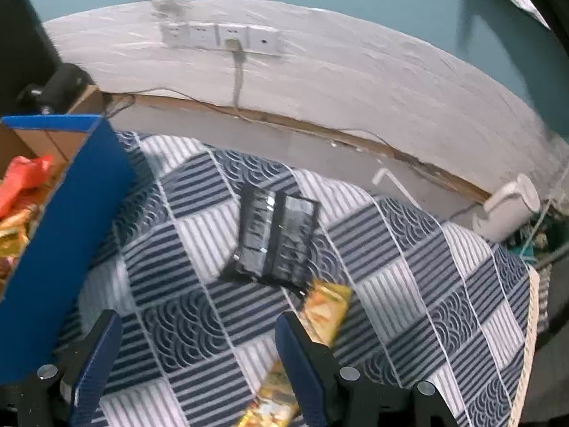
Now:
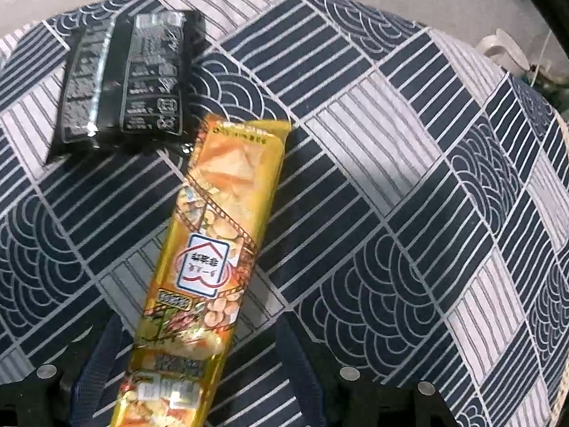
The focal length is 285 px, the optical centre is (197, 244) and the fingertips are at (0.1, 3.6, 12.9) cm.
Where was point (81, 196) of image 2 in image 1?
[233, 301]
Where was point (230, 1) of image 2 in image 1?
[337, 198]
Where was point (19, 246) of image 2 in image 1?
[184, 318]
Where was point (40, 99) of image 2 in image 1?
[210, 224]
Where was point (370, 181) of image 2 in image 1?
[381, 323]
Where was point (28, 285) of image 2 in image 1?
[185, 343]
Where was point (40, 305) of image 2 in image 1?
[192, 357]
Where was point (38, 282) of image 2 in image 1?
[194, 343]
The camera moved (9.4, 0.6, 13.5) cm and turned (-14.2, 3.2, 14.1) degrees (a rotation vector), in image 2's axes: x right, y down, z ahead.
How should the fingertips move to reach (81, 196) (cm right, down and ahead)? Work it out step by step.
Same point in image 1: (233, 301)
Lens distortion: too large to triangulate
Depth ~ 15.6 cm
Right of the camera ~ -6.8 cm
Down from the camera ~ -2.8 cm
Offset = (right, down, depth) - fingertips = (-6.8, -2.8, 15.6) - (0.1, 3.6, 12.9) = (-6.9, -6.4, 2.7) cm
Between the fingers? no
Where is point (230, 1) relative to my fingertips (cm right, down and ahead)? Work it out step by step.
Same point in image 1: (337, 198)
Lens distortion: too large to triangulate
Depth ~ 14.0 cm
Right of the camera ~ 2.3 cm
Down from the camera ~ -16.5 cm
Offset = (right, down, depth) - fingertips = (2.3, -16.5, 14.0) - (0.1, 3.6, 12.9) = (2.2, -20.1, 1.1) cm
Between the fingers? no
